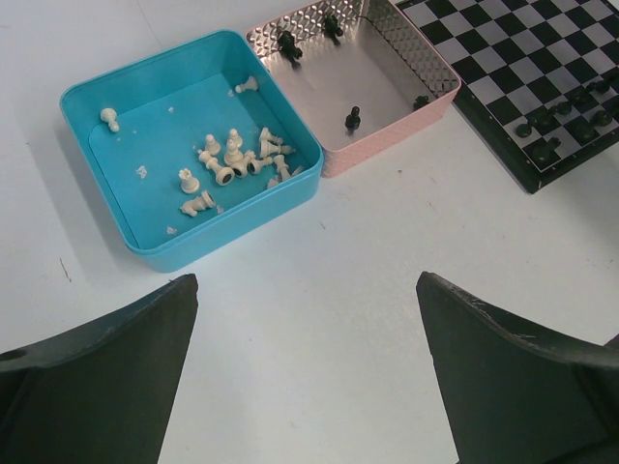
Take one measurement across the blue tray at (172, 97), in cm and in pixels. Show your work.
True span ≈ 19.4 cm
Edge pixels: (155, 55), (241, 234)
Apparent span = √((241 − 155)² + (234 − 55)²) = 199 px
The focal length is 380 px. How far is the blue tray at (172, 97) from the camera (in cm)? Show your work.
Depth = focal length × true span ÷ apparent span = 380 × 19.4 ÷ 199 = 37.0 cm
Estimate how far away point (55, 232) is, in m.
0.351
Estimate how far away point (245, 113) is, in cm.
40.7
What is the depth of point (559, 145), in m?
0.409
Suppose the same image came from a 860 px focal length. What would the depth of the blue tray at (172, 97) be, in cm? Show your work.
Depth = focal length × true span ÷ apparent span = 860 × 19.4 ÷ 199 = 83.8 cm
